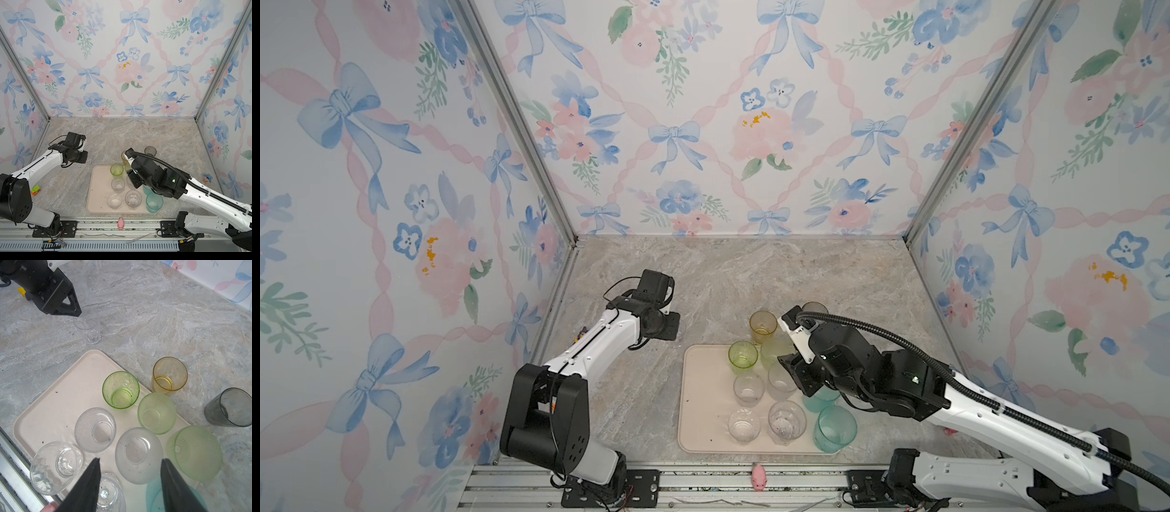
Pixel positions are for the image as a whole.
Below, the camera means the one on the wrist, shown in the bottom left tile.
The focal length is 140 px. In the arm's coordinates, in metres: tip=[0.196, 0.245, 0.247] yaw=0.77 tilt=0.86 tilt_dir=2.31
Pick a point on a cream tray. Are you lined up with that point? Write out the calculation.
Cream tray: at (53, 412)
Spot straight below the gripper: (126, 455)
Error right in the image: about -0.171 m
Error up in the image: about 0.084 m
Image right, in the arm's axes = (cos(yaw), sin(yaw)) = (cos(0.77), sin(0.77)) = (0.718, 0.696)
Image up, in the arm's axes = (-sin(yaw), cos(yaw)) = (-0.696, 0.718)
Move = error right * image right + error up * image up = -0.171 * (0.718, 0.696) + 0.084 * (-0.696, 0.718) = (-0.181, -0.059) m
Target = tip + move = (0.196, 0.245) + (-0.181, -0.059) = (0.015, 0.186) m
Length of the move = sqrt((-0.181)^2 + (-0.059)^2) = 0.190 m
Lined up (within 0.02 m)? 0.190 >= 0.02, so no
